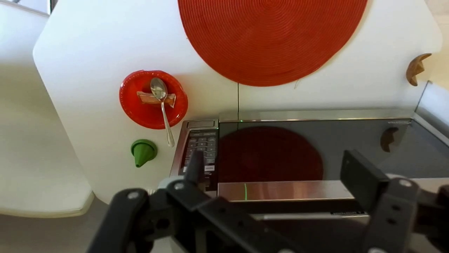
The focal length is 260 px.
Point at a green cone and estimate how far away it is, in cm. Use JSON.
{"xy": [143, 151], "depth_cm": 67.3}
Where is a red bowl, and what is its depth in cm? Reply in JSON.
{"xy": [153, 115], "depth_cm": 61.8}
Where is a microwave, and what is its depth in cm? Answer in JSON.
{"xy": [281, 191], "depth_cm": 40.1}
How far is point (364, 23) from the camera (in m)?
0.540
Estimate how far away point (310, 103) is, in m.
0.648
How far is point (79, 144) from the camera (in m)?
0.702
